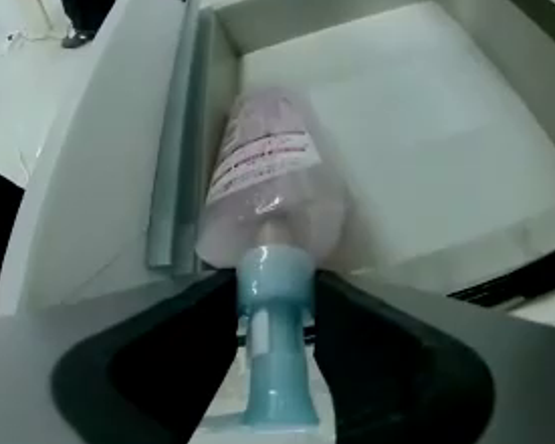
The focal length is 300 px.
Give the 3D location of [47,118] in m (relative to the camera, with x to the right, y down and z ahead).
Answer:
(-0.937, -0.357, 1.013)

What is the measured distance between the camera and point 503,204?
152 mm

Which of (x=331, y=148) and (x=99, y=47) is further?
(x=331, y=148)

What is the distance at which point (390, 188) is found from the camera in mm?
175

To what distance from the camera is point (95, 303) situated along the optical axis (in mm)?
79

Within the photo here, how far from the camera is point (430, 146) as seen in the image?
176 millimetres

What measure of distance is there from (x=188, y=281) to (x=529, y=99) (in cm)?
22.3

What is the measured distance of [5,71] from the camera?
4.045 feet

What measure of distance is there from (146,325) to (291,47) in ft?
0.84

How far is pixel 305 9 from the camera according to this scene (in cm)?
22.4

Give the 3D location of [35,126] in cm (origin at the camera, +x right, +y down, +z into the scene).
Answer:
(-98.9, -32.1, 100.8)

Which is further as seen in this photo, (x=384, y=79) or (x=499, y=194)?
(x=384, y=79)

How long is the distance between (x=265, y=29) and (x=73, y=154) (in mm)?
219

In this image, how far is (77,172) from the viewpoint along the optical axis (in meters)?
0.10

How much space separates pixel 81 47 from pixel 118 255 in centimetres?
163.1

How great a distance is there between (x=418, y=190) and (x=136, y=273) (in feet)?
0.50

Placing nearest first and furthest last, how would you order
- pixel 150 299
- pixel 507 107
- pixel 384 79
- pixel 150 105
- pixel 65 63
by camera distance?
pixel 150 299 → pixel 150 105 → pixel 507 107 → pixel 384 79 → pixel 65 63

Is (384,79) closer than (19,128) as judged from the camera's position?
Yes

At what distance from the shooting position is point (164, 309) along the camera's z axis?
0.08m

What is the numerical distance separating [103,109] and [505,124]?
0.23 m

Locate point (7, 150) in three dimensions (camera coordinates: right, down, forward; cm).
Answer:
(-109.6, -20.9, 98.3)

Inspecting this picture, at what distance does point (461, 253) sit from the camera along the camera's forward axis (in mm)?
111

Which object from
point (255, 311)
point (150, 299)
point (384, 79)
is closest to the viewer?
point (150, 299)
